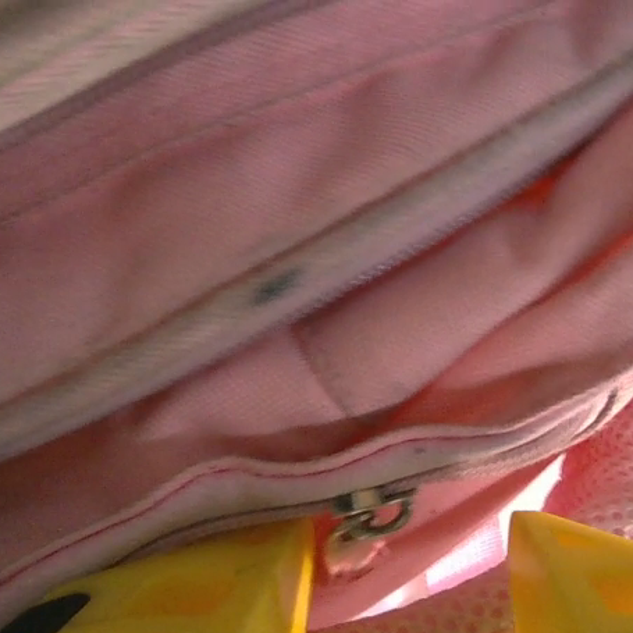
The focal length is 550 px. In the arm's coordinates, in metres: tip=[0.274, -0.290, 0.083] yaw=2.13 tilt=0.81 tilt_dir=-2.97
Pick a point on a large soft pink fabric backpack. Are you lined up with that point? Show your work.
Large soft pink fabric backpack: at (341, 263)
Where the gripper would land, going straight down: (311, 517)
Gap right in the image ≈ -0.018 m (measured parallel to the ground, though from here the point appears right of the landing spot)
Gap up in the image ≈ 0.041 m
Image right, in the arm's axes = (cos(yaw), sin(yaw)) = (cos(2.13), sin(2.13)) = (-0.531, 0.848)
Image up, in the arm's axes = (-sin(yaw), cos(yaw)) = (-0.848, -0.531)
Move = gap right × image right + gap up × image up = -0.018 × (-0.531, 0.848) + 0.041 × (-0.848, -0.531) = (-0.025, -0.037) m
New position = tip + move = (0.274, -0.290) + (-0.025, -0.037) = (0.249, -0.327) m
Length of the move = √((-0.025)² + (-0.037)²) = 0.045 m
Lined up (within 0.02 m)? 0.045 ≥ 0.02, so no
